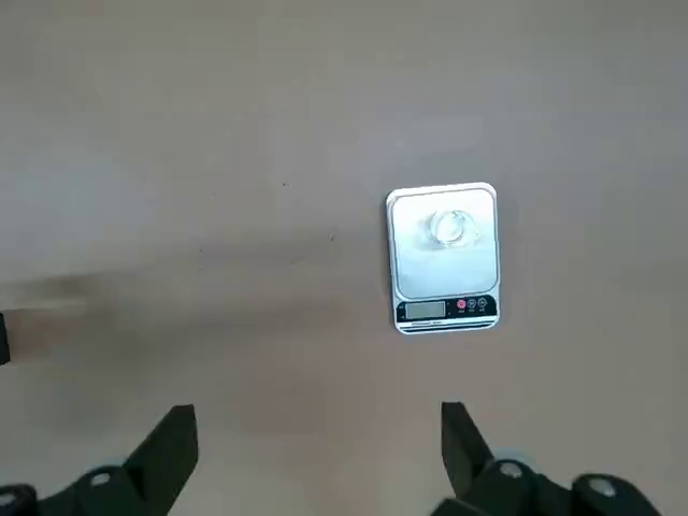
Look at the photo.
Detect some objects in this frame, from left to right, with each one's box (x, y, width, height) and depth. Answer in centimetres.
black plastic part: [0, 313, 11, 53]; 61.9 cm
silver digital scale: [387, 183, 113, 150]; 55.5 cm
clear round glass object: [428, 211, 51, 36]; 54.8 cm

